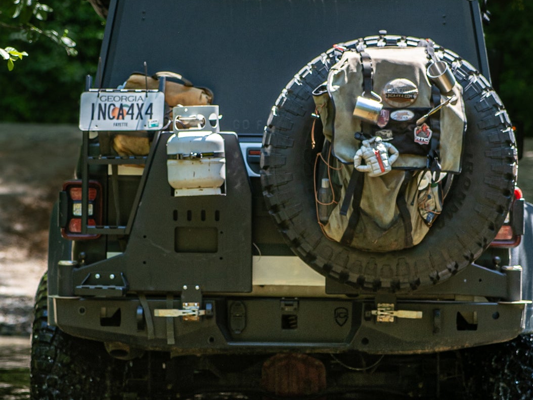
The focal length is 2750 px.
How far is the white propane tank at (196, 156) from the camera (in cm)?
1163.3
